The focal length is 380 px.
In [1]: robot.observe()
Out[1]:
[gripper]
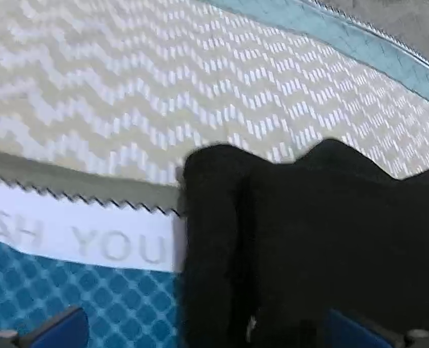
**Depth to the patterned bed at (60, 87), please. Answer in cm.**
The z-distance from the camera to the patterned bed at (60, 87) is 23.9 centimeters.

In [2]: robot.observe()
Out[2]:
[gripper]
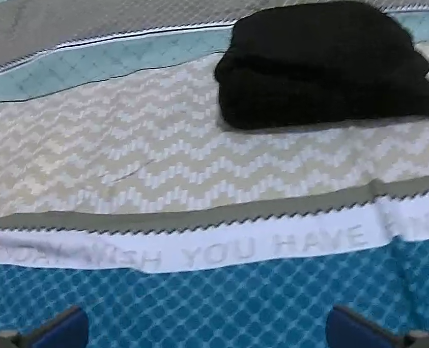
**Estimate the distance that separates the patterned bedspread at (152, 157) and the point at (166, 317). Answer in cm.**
The distance separating the patterned bedspread at (152, 157) and the point at (166, 317) is roughly 16.3 centimeters.

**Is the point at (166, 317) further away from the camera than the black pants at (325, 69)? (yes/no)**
No.

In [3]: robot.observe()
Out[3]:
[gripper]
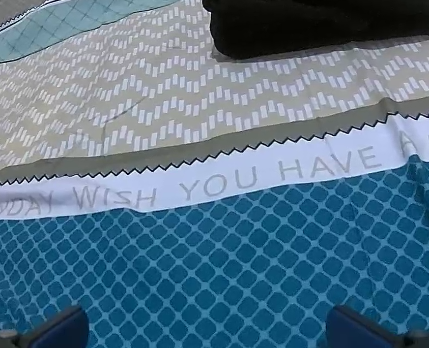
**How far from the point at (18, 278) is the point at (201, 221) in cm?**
The real-world distance between the point at (201, 221) and the point at (18, 278) is approximately 13.3 centimeters.

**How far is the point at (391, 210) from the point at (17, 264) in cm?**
The distance separating the point at (391, 210) and the point at (17, 264) is roughly 24.4 centimeters.

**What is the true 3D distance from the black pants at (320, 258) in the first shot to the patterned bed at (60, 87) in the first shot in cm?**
The patterned bed at (60, 87) in the first shot lies at a distance from the black pants at (320, 258) in the first shot of about 19.5 centimeters.

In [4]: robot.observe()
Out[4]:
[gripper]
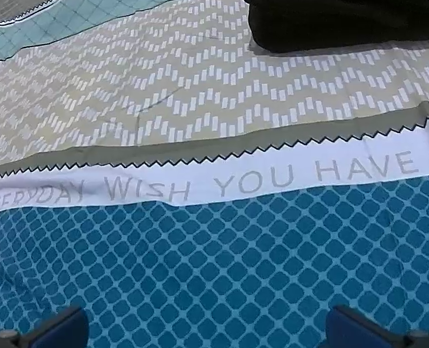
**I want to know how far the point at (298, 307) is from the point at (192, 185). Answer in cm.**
Going straight from the point at (298, 307) to the point at (192, 185) covers 10.9 centimeters.

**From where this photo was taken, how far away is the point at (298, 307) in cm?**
From the viewpoint of this photo, the point at (298, 307) is 17.9 centimeters away.

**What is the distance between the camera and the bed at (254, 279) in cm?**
The bed at (254, 279) sits 19.6 centimeters from the camera.

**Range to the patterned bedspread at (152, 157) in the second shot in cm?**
Seen from the camera, the patterned bedspread at (152, 157) in the second shot lies at a depth of 34.8 centimeters.

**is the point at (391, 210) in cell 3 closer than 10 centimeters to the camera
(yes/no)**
No.

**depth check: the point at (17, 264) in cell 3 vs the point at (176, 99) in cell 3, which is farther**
Out of the point at (17, 264) in cell 3 and the point at (176, 99) in cell 3, the one further from the camera is the point at (176, 99) in cell 3.

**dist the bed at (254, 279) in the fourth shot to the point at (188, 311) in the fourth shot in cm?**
The bed at (254, 279) in the fourth shot and the point at (188, 311) in the fourth shot sit about 3.9 centimeters from each other.

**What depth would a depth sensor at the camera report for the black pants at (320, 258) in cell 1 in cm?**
The estimated depth of the black pants at (320, 258) in cell 1 from the camera is 17.2 centimeters.

